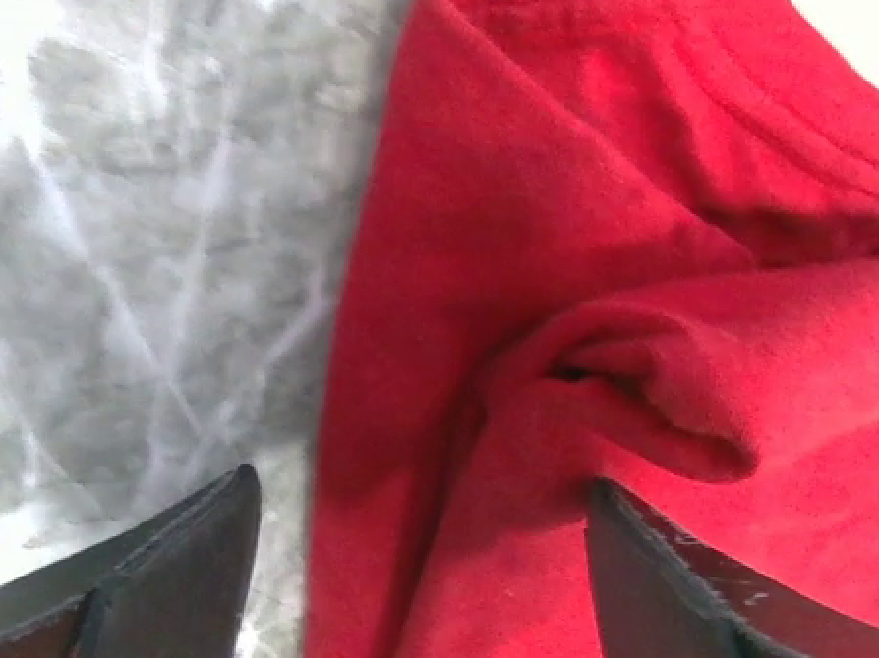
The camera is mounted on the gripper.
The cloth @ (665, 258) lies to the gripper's right.
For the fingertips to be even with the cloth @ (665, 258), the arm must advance 4.2 cm.
